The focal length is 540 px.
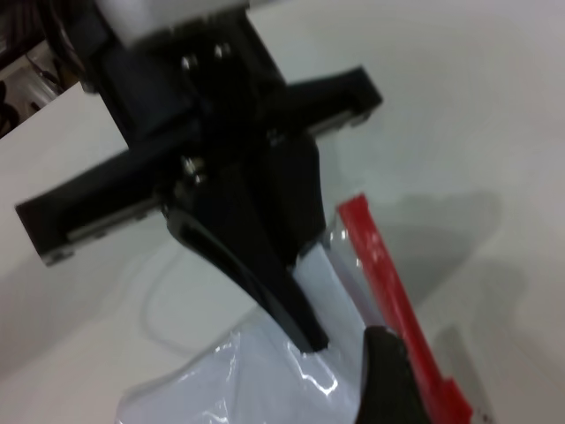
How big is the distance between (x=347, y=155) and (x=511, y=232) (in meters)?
0.119

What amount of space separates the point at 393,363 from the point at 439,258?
17.7cm

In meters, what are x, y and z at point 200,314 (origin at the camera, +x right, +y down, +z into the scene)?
(-0.046, 0.059, 0.324)

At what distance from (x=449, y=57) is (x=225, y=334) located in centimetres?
23.0

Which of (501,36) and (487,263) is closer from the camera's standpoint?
(487,263)

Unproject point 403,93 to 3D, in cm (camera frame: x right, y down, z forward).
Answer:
(8.3, -8.2, 35.9)

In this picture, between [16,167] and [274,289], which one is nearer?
[274,289]

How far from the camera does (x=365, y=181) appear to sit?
326mm

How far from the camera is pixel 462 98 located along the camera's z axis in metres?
0.331

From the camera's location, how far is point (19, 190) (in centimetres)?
52.8

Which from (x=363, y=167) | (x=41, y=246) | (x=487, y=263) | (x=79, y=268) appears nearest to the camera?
(x=41, y=246)

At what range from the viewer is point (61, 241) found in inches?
6.40

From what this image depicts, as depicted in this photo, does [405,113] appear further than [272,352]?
Yes

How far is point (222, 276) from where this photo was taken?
0.335 meters

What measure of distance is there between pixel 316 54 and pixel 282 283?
30.5 centimetres

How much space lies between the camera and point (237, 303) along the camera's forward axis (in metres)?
0.316

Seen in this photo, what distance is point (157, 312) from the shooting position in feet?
1.122

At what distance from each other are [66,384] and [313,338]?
0.233 m

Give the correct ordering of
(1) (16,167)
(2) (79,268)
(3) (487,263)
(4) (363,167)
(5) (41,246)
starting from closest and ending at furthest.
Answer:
1. (5) (41,246)
2. (3) (487,263)
3. (4) (363,167)
4. (2) (79,268)
5. (1) (16,167)

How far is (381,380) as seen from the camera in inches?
3.91

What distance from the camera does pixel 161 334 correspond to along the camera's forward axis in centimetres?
32.9

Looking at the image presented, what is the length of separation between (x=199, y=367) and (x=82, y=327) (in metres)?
0.111

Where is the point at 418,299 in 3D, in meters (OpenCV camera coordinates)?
(0.069, 0.041, 0.264)
